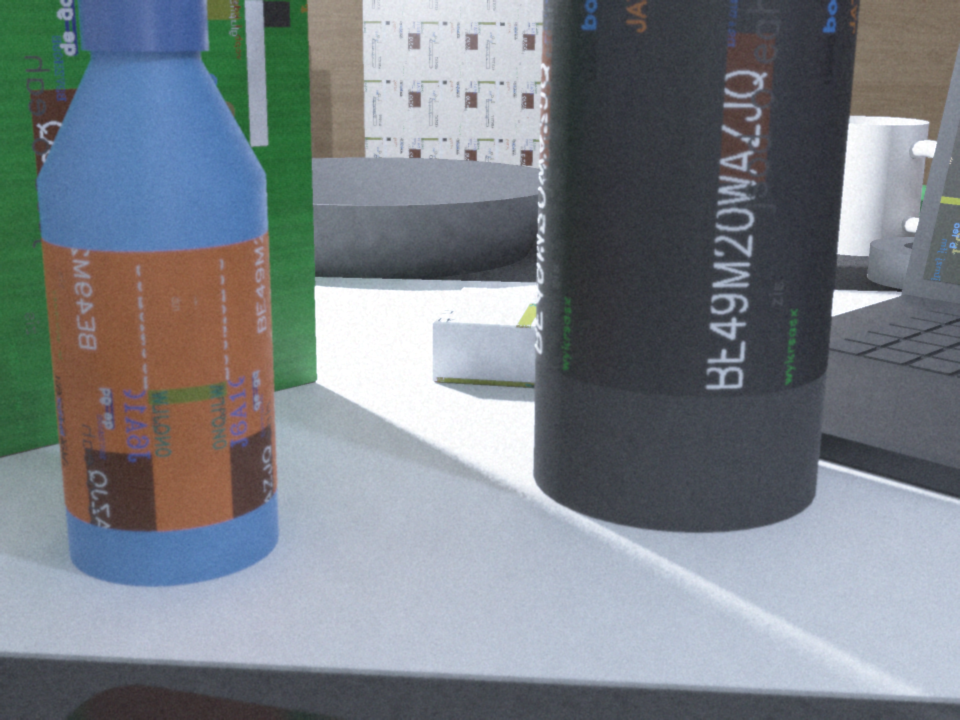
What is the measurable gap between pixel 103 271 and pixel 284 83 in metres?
0.177

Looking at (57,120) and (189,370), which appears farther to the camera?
(57,120)

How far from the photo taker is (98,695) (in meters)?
0.243

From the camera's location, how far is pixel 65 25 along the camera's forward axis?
1.248 ft

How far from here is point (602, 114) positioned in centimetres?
32.1

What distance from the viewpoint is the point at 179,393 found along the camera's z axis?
29.4cm

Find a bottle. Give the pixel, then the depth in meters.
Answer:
(159, 308), 0.287 meters

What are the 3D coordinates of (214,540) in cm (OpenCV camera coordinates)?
(-6.7, 4.6, 30.8)

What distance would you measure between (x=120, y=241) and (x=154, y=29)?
5.0 centimetres

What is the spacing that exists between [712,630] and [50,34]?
266 mm

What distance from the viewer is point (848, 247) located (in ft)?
2.513

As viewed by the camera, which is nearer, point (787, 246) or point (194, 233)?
point (194, 233)

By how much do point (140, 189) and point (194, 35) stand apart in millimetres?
41

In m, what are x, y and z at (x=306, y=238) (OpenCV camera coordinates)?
(-0.066, -0.046, 0.463)

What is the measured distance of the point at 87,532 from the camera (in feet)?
1.009

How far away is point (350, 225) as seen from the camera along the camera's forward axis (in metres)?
0.653

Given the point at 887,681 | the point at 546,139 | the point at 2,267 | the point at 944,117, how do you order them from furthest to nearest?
the point at 944,117, the point at 2,267, the point at 546,139, the point at 887,681

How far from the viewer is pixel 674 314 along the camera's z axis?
0.325 meters
